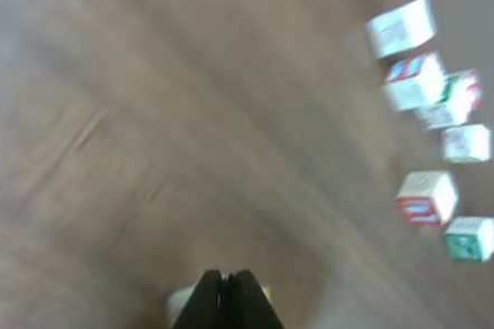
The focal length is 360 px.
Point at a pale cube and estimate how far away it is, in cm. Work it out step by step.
Pixel: (414, 83)
Edge pixels: (408, 59), (421, 105)
Apparent size = √((421 - 408)² + (105 - 59)²) = 48 px
Actual size ≈ 3.7 cm
Depth = focal length × actual size / apparent size = 360 × 3.7 / 48 = 27.8 cm
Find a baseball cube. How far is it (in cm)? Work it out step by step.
Pixel: (426, 198)
Edge pixels: (396, 198), (457, 198)
Apparent size = 457 - 396 = 61 px
Actual size ≈ 4.7 cm
Depth = focal length × actual size / apparent size = 360 × 4.7 / 61 = 27.7 cm
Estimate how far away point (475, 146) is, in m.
0.33
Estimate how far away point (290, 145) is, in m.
0.21
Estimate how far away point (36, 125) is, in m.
0.13
